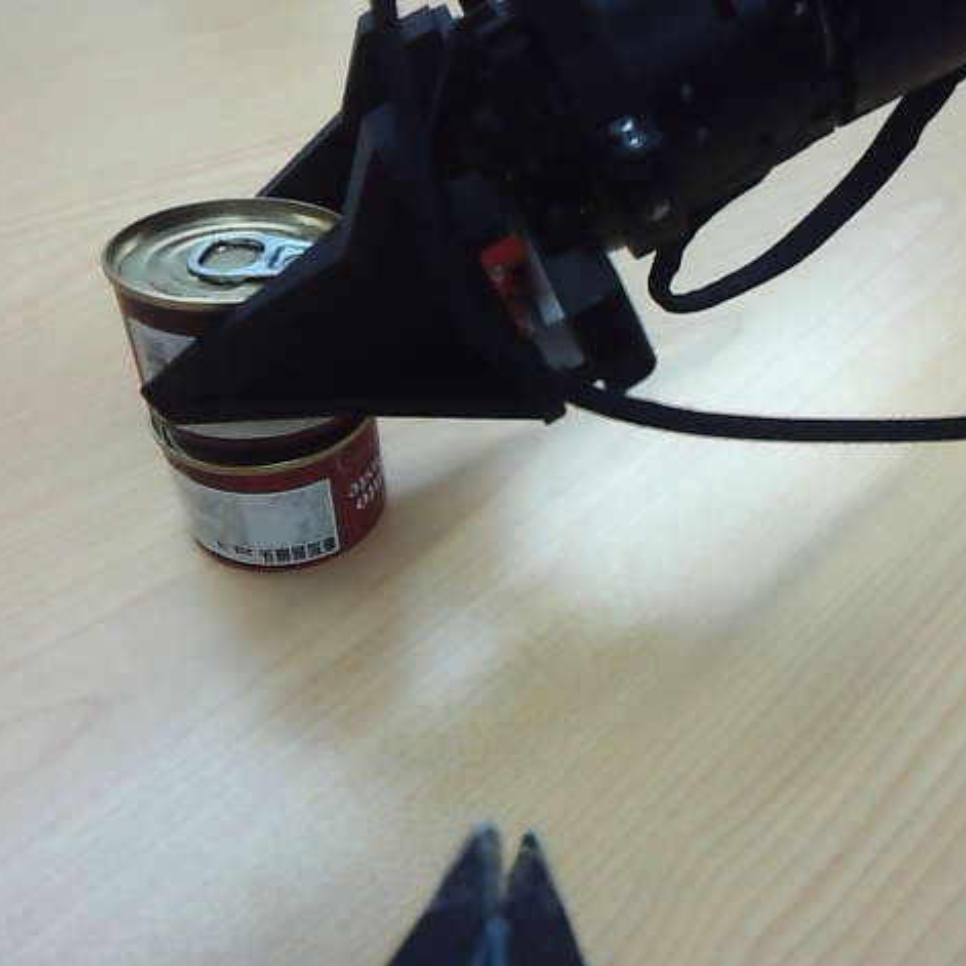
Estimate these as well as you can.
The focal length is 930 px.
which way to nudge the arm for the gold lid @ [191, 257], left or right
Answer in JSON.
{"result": "left"}
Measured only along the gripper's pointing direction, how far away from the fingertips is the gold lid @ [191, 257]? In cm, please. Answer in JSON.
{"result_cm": 14.8}
